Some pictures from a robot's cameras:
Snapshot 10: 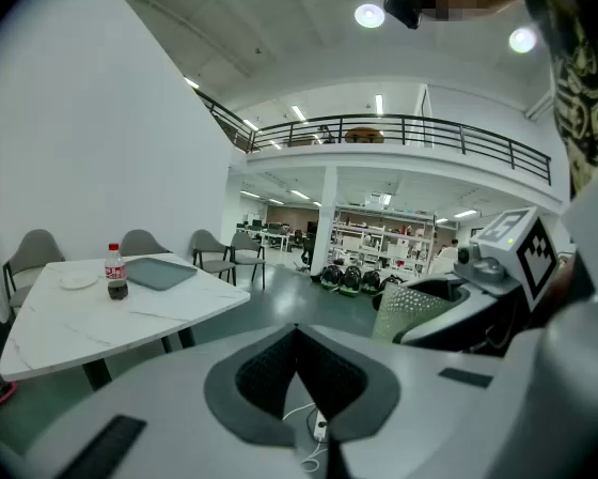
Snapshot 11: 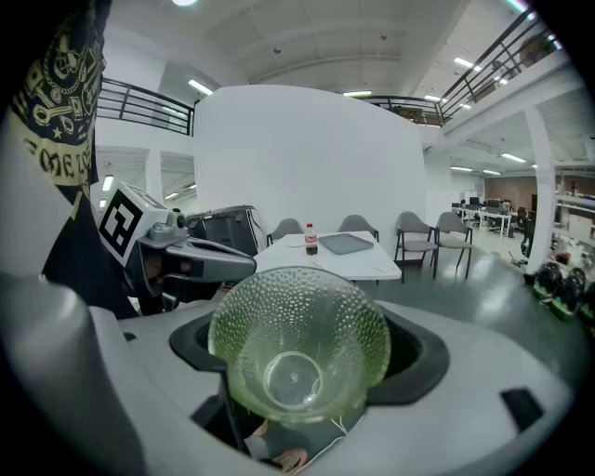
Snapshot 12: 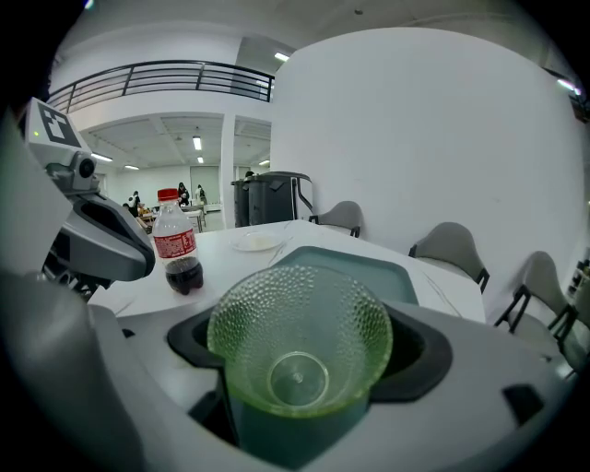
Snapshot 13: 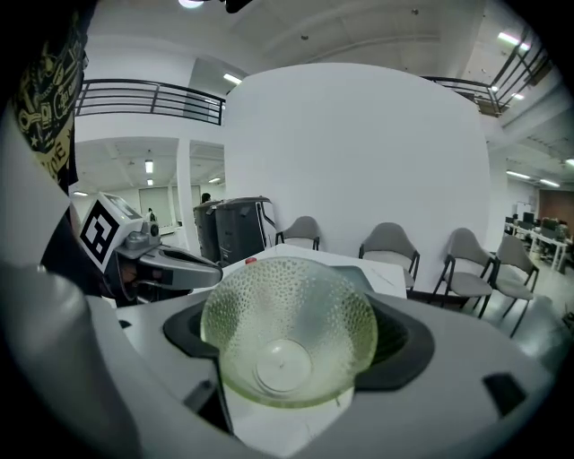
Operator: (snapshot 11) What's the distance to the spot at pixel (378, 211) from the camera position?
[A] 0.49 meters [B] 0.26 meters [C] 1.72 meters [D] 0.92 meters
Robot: C
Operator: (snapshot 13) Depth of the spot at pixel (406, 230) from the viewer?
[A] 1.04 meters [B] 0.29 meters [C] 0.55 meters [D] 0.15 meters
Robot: A
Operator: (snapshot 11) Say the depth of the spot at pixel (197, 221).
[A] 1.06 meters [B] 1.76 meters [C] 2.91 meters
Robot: B
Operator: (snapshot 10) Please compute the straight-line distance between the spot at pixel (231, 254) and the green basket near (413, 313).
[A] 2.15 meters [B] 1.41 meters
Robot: A
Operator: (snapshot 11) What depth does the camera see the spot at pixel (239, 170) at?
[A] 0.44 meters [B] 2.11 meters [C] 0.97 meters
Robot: B
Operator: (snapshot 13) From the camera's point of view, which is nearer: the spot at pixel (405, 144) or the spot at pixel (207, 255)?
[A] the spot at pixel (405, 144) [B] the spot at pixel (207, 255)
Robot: A
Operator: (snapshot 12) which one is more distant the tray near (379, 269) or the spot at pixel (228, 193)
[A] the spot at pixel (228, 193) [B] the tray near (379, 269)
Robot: A
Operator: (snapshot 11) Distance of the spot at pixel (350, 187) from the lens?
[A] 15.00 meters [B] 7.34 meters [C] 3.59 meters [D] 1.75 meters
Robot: D
